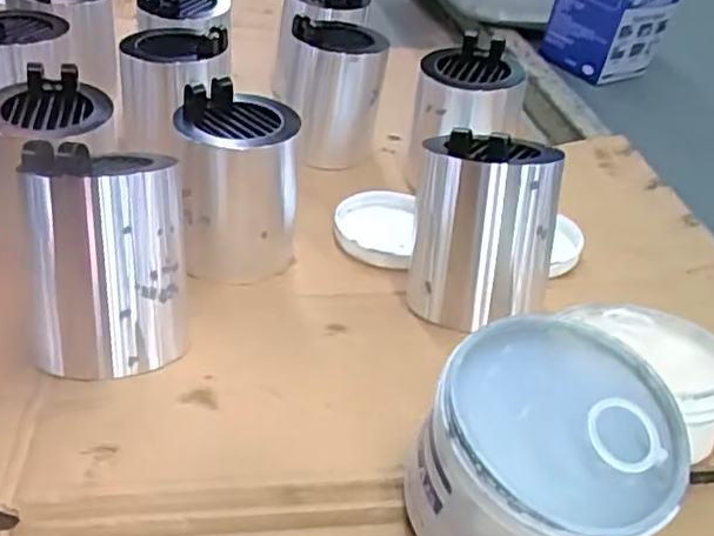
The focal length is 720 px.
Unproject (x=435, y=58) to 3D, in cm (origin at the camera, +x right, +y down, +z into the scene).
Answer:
(6.7, -17.9, 61.3)

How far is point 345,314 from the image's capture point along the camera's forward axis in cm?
48.5

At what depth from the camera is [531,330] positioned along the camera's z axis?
289mm

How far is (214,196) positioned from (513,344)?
0.849 feet

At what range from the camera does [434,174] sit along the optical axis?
0.452 metres

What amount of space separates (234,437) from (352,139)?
1.279 feet

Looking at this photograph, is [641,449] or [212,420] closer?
[641,449]

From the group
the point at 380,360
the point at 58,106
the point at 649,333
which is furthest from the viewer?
the point at 58,106

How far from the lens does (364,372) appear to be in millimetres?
407

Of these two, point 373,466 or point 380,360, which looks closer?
point 373,466

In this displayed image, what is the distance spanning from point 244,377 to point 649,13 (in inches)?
27.52

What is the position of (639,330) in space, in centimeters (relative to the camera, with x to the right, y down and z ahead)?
(13.9, 3.1, 37.4)

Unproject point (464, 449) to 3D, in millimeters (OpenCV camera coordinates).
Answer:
(35, 61, 251)

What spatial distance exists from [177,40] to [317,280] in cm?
24.5

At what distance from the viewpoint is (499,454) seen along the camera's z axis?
25.0cm

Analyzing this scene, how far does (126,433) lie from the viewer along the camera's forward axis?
0.332 meters

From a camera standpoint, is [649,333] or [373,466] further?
[649,333]

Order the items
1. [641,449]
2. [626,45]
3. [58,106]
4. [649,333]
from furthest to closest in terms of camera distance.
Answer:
[626,45], [58,106], [649,333], [641,449]

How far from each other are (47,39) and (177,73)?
11.7 centimetres

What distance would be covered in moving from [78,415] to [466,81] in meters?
0.402

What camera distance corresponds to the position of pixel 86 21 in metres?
0.664

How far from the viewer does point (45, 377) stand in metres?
0.377

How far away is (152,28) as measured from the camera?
0.624 m
